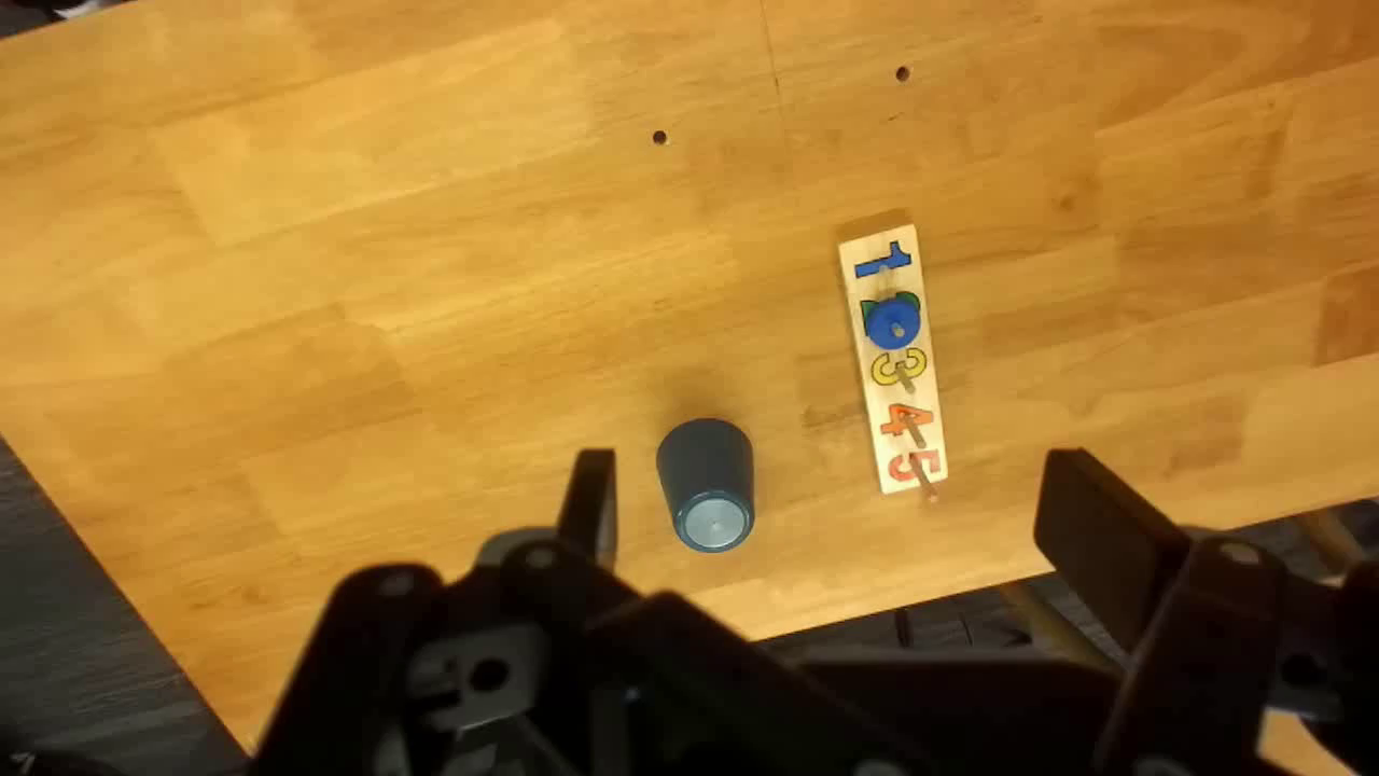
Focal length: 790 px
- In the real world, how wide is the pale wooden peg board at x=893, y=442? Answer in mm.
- Around 57 millimetres
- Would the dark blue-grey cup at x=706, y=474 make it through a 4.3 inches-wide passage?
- Yep
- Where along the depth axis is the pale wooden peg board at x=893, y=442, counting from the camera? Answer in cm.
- Around 63.6 centimetres
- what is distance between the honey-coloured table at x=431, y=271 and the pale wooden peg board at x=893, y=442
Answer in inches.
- Around 14.8 inches
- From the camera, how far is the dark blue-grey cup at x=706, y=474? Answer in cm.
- Around 56.9 centimetres
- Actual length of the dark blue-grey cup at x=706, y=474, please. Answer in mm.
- Around 105 millimetres
